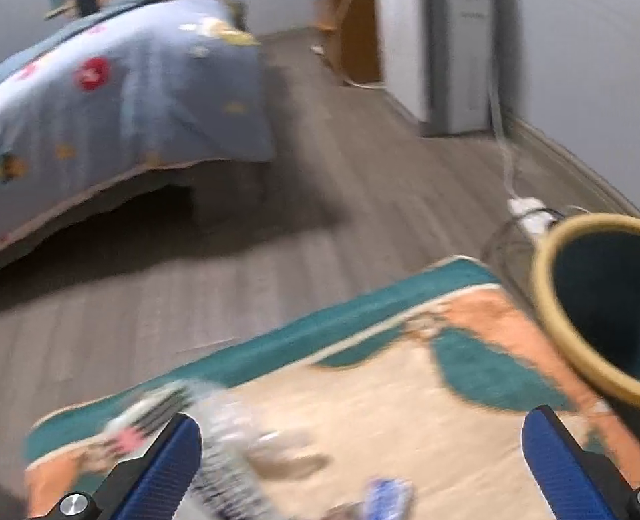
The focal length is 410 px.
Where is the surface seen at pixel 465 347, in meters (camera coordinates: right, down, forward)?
(0.124, 0.073, 0.330)

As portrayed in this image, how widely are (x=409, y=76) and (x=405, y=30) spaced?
6.00 inches

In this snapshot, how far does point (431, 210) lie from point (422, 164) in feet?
0.725

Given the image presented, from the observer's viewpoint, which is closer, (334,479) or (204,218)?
(334,479)

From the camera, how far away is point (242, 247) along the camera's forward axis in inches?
35.55

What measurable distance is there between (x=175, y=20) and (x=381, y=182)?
0.638 metres

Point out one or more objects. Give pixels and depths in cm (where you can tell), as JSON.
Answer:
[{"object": "bin", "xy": [636, 315], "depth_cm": 42.9}, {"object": "grey cabinet", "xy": [443, 47], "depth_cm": 102.4}, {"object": "rug", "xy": [429, 396], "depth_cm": 30.7}, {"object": "barcoded box", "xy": [222, 495], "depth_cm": 24.1}, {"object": "bed", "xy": [29, 127]}, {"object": "clear bottle", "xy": [244, 429]}]

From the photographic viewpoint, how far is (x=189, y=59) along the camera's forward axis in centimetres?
72.5

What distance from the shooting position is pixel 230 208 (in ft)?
3.209

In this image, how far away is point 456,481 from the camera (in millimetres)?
253

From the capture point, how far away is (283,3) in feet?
9.225

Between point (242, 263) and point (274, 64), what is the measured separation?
1.828 m

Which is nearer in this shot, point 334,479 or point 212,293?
point 334,479

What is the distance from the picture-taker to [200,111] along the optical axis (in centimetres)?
76.8

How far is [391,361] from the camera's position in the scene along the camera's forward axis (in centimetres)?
33.5

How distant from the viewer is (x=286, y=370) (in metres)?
0.344

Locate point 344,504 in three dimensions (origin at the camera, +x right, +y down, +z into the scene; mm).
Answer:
(14, 175, 258)

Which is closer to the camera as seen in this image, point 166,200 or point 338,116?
point 166,200
